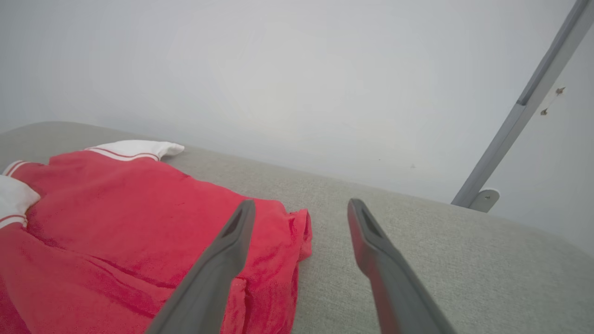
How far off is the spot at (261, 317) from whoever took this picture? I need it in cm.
18.3 centimeters or so.
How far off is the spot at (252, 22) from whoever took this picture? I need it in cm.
39.1 centimeters or so.
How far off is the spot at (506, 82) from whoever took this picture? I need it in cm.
35.0 centimeters or so.
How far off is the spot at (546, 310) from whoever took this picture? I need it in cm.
21.6 centimeters or so.
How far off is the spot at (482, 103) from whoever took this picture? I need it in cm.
37.8 centimeters or so.
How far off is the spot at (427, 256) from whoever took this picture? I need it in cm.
25.5 centimeters or so.
